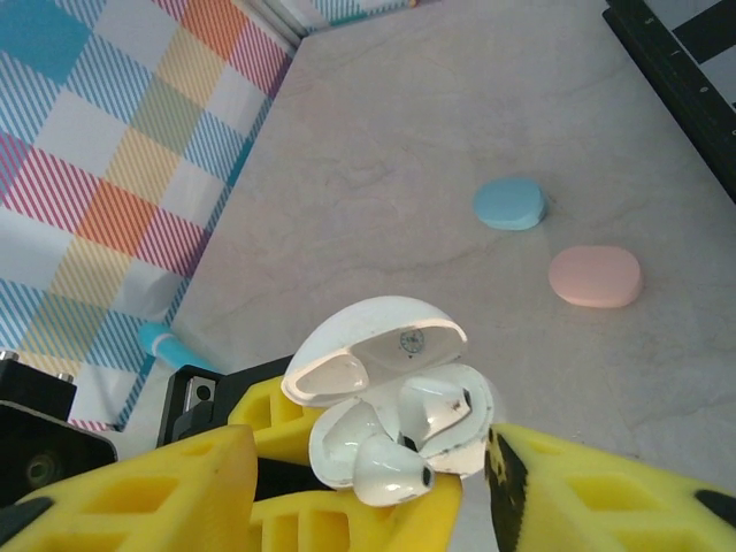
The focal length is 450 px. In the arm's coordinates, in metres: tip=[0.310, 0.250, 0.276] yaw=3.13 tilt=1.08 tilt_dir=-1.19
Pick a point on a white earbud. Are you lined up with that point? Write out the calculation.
White earbud: pixel (392, 474)
Going straight down, the gripper lands at: (380, 450)
Error right in the image ≈ 0.002 m
Error up in the image ≈ -0.005 m
Image right, in the arm's axes = (cos(yaw), sin(yaw)) = (cos(3.13), sin(3.13)) = (-1.000, 0.012)
Image up, in the arm's axes = (-sin(yaw), cos(yaw)) = (-0.012, -1.000)
Move = error right · image right + error up · image up = 0.002 · (-1.000, 0.012) + (-0.005) · (-0.012, -1.000) = (-0.002, 0.005) m
Goal = tip + move = (0.310, 0.250) + (-0.002, 0.005) = (0.308, 0.255) m
Distance to move = √((-0.002)² + 0.005²) = 0.005 m
Lined up (within 0.02 m)? 0.005 < 0.02, so yes
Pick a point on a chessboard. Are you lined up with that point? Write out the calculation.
Chessboard: pixel (681, 40)
Going straight down, the gripper lands at: (380, 450)
Error right in the image ≈ 0.119 m
Error up in the image ≈ 0.277 m
Image right, in the arm's axes = (cos(yaw), sin(yaw)) = (cos(3.13), sin(3.13)) = (-1.000, 0.012)
Image up, in the arm's axes = (-sin(yaw), cos(yaw)) = (-0.012, -1.000)
Move = error right · image right + error up · image up = 0.119 · (-1.000, 0.012) + 0.277 · (-0.012, -1.000) = (-0.122, -0.276) m
Goal = tip + move = (0.310, 0.250) + (-0.122, -0.276) = (0.188, -0.026) m
Distance to move = √((-0.122)² + (-0.276)²) = 0.302 m
Lined up (within 0.02 m)? 0.302 ≥ 0.02, so no
